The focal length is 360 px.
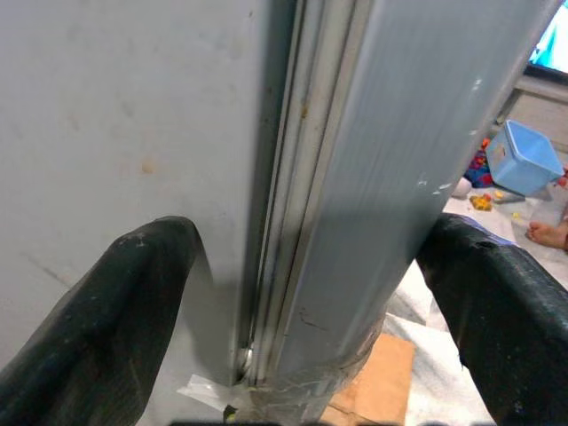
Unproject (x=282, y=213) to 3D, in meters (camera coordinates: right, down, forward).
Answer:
(-0.001, 0.000, 0.088)

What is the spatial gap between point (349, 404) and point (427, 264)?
34.07 inches

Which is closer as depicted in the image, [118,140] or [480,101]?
[480,101]

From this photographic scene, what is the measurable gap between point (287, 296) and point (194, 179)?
4.2 cm

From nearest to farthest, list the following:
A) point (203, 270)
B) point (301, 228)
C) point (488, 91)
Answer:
point (488, 91) → point (301, 228) → point (203, 270)

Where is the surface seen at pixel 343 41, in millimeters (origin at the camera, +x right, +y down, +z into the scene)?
(10, -29, 60)

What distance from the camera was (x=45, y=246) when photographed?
12.6 centimetres

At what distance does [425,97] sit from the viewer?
64 millimetres

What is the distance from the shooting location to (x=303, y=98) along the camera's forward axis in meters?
0.068

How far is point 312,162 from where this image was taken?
0.074 meters

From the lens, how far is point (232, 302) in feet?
0.388

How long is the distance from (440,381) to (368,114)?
1025 millimetres

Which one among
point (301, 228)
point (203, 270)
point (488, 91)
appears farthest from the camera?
point (203, 270)

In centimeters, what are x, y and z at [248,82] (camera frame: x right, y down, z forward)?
(-0.7, -2.6, 7.0)

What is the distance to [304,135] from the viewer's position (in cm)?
7.2

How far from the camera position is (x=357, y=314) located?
10.5 centimetres

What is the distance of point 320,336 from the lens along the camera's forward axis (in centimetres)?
11.4

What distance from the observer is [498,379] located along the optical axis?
0.222 ft

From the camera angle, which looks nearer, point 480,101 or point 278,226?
point 480,101

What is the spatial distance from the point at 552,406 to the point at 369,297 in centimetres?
4.7

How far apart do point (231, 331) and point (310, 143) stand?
85 millimetres

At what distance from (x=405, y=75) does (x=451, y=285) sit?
0.049 metres
